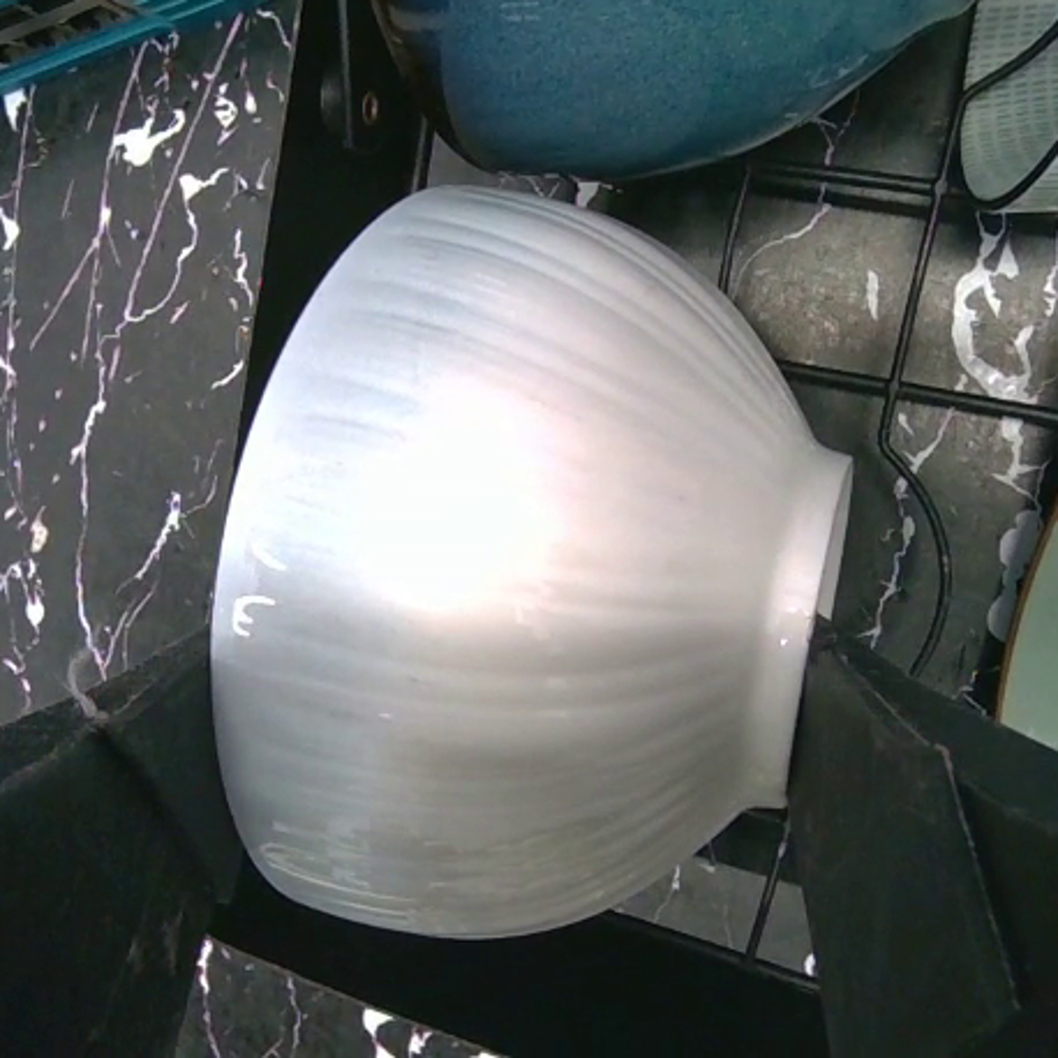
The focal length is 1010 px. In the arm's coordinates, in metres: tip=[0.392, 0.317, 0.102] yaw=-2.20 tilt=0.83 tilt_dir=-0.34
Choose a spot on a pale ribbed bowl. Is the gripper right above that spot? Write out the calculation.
Pale ribbed bowl: at (534, 525)
Going straight down, the gripper lands at: (649, 559)
Offset right in the picture ≈ 0.014 m, ignoring height (the point only appears left of the landing spot because of the viewpoint)
Offset up in the picture ≈ 0.020 m
Picture right, in the arm's axes = (cos(yaw), sin(yaw)) = (cos(-2.20), sin(-2.20)) = (-0.589, -0.808)
Picture up, in the arm's axes = (-sin(yaw), cos(yaw)) = (0.808, -0.589)
Move = offset right · picture right + offset up · picture up = 0.014 · (-0.589, -0.808) + 0.020 · (0.808, -0.589) = (0.008, -0.023) m
Target = tip + move = (0.392, 0.317) + (0.008, -0.023) = (0.400, 0.294) m
Distance to move = √(0.008² + (-0.023)²) = 0.024 m
Lined up (within 0.02 m)? 0.024 ≥ 0.02, so no
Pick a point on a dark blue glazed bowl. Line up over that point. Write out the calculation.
Dark blue glazed bowl: at (604, 63)
Going straight down, the gripper lands at: (649, 559)
Offset right in the picture ≈ 0.017 m, ignoring height (the point only appears left of the landing spot because of the viewpoint)
Offset up in the picture ≈ 0.075 m
Picture right, in the arm's axes = (cos(yaw), sin(yaw)) = (cos(-2.20), sin(-2.20)) = (-0.589, -0.808)
Picture up, in the arm's axes = (-sin(yaw), cos(yaw)) = (0.808, -0.589)
Move = offset right · picture right + offset up · picture up = 0.017 · (-0.589, -0.808) + 0.075 · (0.808, -0.589) = (0.051, -0.058) m
Target = tip + move = (0.392, 0.317) + (0.051, -0.058) = (0.443, 0.259) m
Distance to move = √(0.051² + (-0.058)²) = 0.077 m
Lined up already (within 0.02 m)? 0.077 ≥ 0.02, so no
